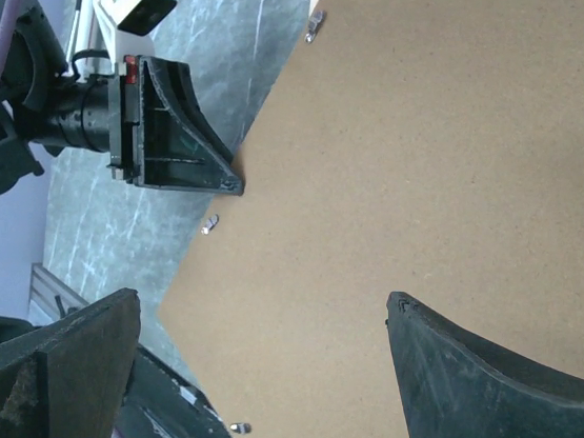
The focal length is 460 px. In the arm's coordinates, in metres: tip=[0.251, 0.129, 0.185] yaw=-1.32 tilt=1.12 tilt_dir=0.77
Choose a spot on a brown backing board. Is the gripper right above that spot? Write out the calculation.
Brown backing board: pixel (477, 154)
Where the gripper would land: (480, 279)
Offset right in the image ≈ -0.001 m
Offset up in the image ≈ 0.074 m
Image right, in the arm's axes = (cos(yaw), sin(yaw)) = (cos(-1.32), sin(-1.32)) = (0.248, -0.969)
Image up, in the arm's axes = (-sin(yaw), cos(yaw)) = (0.969, 0.248)
Move = offset right * image right + offset up * image up = -0.001 * (0.248, -0.969) + 0.074 * (0.969, 0.248) = (0.071, 0.019) m
Target = tip + move = (0.251, 0.129) + (0.071, 0.019) = (0.322, 0.148) m
Distance to move = sqrt(0.071^2 + 0.019^2) = 0.073 m
Lined up (within 0.02 m)? 0.073 >= 0.02, so no
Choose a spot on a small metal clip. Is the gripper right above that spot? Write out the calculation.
Small metal clip: pixel (319, 16)
Where the gripper would land: (480, 279)
Offset right in the image ≈ -0.114 m
Offset up in the image ≈ 0.196 m
Image right, in the arm's axes = (cos(yaw), sin(yaw)) = (cos(-1.32), sin(-1.32)) = (0.248, -0.969)
Image up, in the arm's axes = (-sin(yaw), cos(yaw)) = (0.969, 0.248)
Move = offset right * image right + offset up * image up = -0.114 * (0.248, -0.969) + 0.196 * (0.969, 0.248) = (0.162, 0.159) m
Target = tip + move = (0.251, 0.129) + (0.162, 0.159) = (0.413, 0.288) m
Distance to move = sqrt(0.162^2 + 0.159^2) = 0.227 m
Lined up (within 0.02 m)? 0.227 >= 0.02, so no
